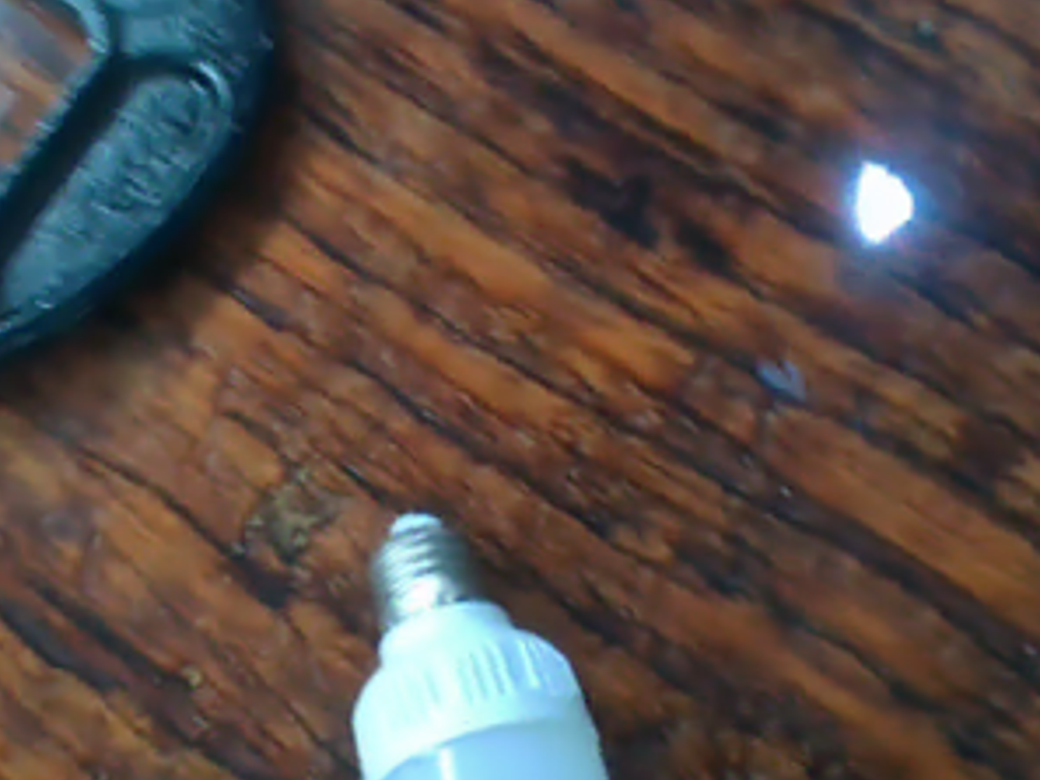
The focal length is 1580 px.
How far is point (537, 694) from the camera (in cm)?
31.5
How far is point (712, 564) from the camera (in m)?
0.357
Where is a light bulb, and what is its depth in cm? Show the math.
Location: (474, 722)
Opposite edges: (362, 765), (584, 701)
Size in the image = sqrt((584 - 362)^2 + (765 - 701)^2) = 231 px
Real size: about 4.6 cm
Depth = focal length * real size / size in the image = 1580 * 4.6 / 231 = 31.5 cm
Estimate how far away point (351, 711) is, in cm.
36.3
